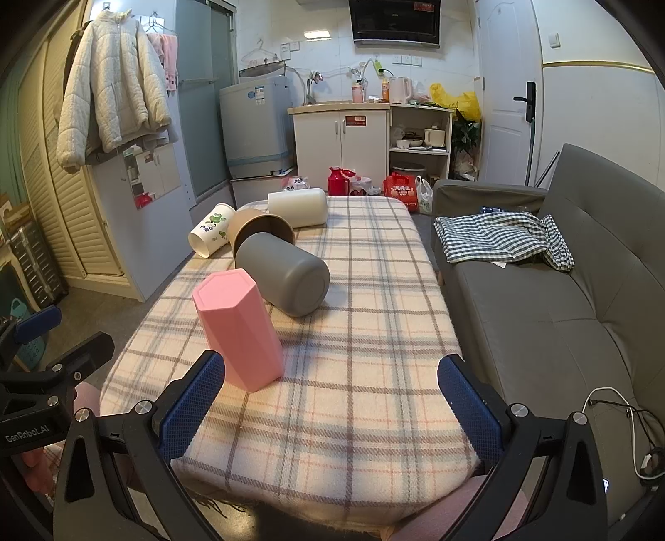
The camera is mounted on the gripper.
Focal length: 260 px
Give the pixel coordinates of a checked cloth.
503,237
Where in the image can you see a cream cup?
297,208
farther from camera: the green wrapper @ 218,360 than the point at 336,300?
No green wrapper visible
